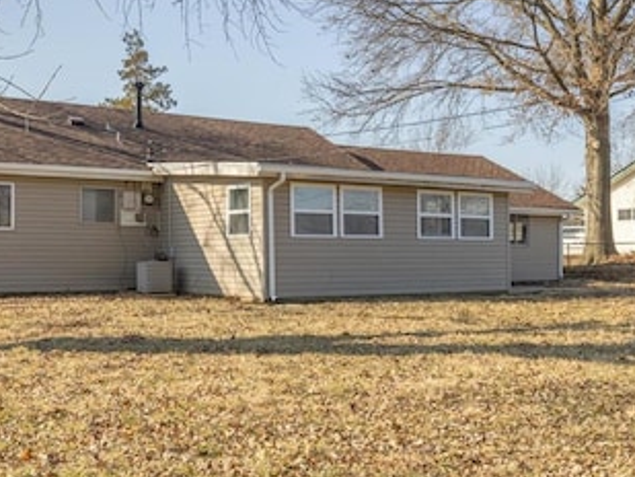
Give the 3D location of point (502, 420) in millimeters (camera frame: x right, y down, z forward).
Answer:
(1248, 1226, 5247)

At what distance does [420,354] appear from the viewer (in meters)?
8.06

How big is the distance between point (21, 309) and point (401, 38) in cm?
1319

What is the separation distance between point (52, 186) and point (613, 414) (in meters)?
12.8

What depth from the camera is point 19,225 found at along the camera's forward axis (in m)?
15.5

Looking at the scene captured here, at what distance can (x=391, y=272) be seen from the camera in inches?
620

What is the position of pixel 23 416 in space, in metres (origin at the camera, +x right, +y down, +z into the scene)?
(-1.99, 1.22, 5.59)

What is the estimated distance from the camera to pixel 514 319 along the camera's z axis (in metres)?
11.4

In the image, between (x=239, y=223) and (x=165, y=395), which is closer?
(x=165, y=395)

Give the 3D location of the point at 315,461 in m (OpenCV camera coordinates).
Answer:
(-0.01, 1.25, 4.44)

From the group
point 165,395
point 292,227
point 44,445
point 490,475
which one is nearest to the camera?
point 490,475

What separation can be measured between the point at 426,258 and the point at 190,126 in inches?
290

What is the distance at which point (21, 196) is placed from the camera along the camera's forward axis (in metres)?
15.5

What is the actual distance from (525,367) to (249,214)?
312 inches

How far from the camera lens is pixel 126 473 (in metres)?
4.31

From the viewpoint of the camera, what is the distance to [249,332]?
9850 mm

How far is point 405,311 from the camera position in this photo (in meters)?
12.5

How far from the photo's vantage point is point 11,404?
5.94 metres

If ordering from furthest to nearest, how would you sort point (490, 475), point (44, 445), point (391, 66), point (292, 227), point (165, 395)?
point (391, 66) → point (292, 227) → point (165, 395) → point (44, 445) → point (490, 475)

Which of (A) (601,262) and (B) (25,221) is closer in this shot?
(B) (25,221)

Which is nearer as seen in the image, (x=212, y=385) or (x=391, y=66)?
(x=212, y=385)

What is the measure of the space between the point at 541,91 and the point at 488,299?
29.6ft

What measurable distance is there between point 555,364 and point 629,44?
1552 cm
